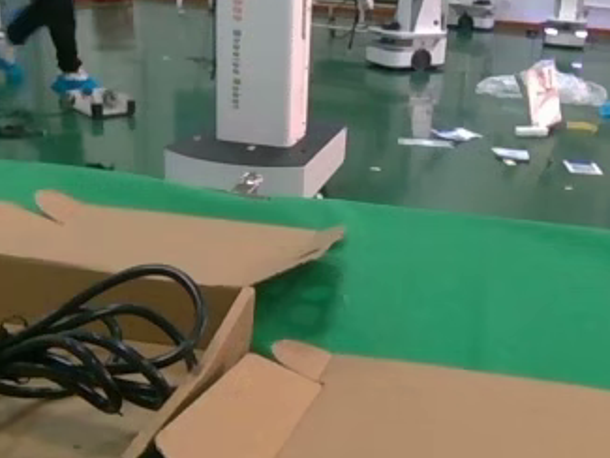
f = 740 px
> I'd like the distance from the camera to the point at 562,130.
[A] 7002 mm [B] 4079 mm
[B]
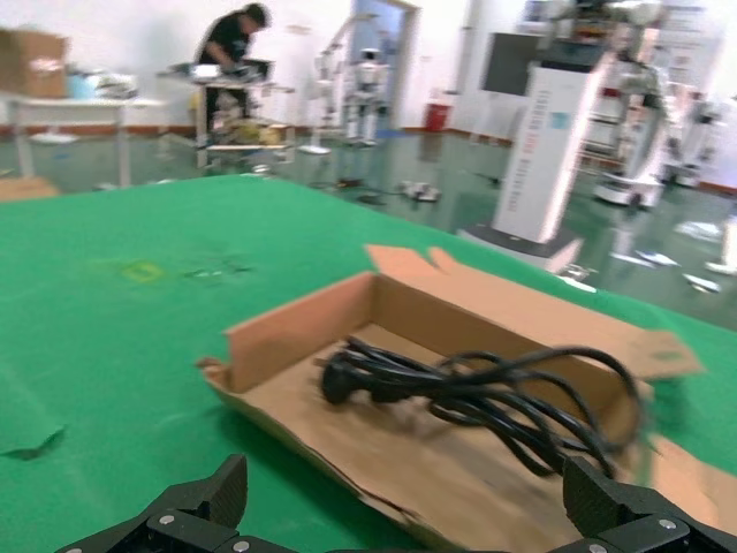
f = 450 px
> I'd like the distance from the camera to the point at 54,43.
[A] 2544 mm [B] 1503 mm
[A]
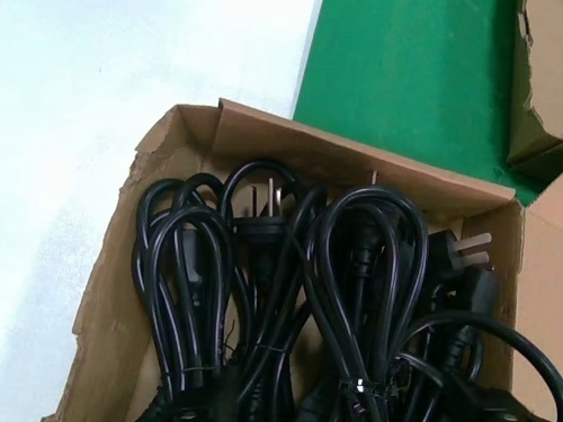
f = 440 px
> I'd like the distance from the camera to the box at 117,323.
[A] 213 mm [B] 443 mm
[A]
